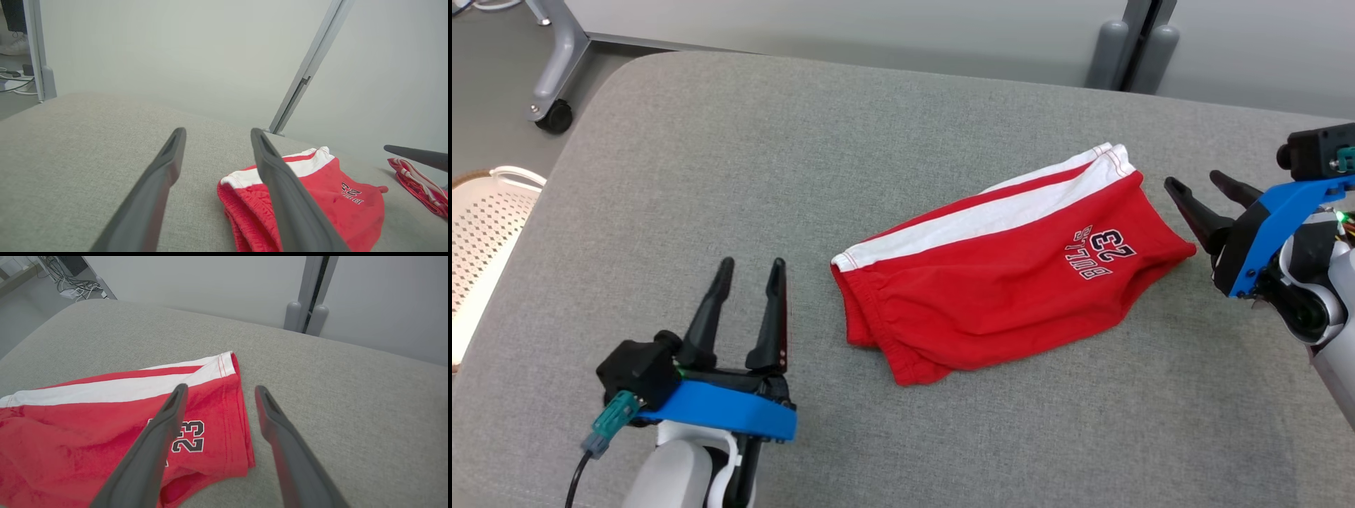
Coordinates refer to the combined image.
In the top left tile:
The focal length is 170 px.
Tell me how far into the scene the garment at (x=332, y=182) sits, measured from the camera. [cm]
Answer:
29.3 centimetres
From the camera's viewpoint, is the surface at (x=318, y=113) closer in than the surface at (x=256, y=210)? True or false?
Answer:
False
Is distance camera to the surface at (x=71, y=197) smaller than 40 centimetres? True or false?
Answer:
True
